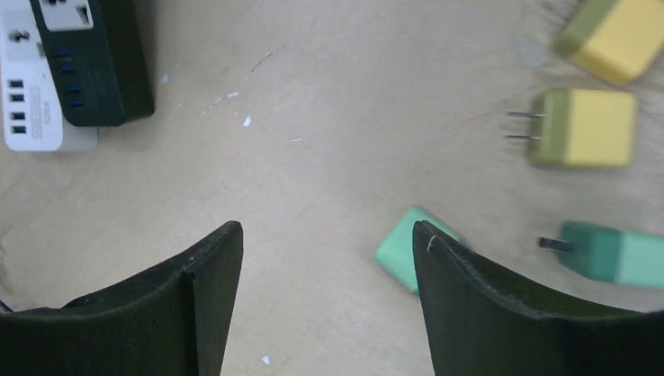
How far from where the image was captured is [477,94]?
23.9 cm

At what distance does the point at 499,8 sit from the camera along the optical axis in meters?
0.236

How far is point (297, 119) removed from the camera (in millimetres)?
261

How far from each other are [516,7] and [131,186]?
0.938 ft

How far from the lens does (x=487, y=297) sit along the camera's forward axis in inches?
3.07

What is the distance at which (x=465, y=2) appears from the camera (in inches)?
9.43

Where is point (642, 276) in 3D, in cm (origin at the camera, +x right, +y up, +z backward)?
(15.0, -4.3, -18.6)

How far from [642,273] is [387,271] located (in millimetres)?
132

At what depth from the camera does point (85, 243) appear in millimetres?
296

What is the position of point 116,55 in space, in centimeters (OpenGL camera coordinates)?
(-13.4, 8.3, -24.1)

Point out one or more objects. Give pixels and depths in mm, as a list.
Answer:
- loose green plug (400, 253): 225 mm

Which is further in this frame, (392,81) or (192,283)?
(392,81)

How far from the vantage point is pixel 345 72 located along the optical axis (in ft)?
0.835

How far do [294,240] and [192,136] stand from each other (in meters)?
0.104

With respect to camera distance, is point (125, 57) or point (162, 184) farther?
point (162, 184)

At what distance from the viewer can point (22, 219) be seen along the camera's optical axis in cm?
30.7

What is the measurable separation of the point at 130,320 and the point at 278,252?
20.1 centimetres
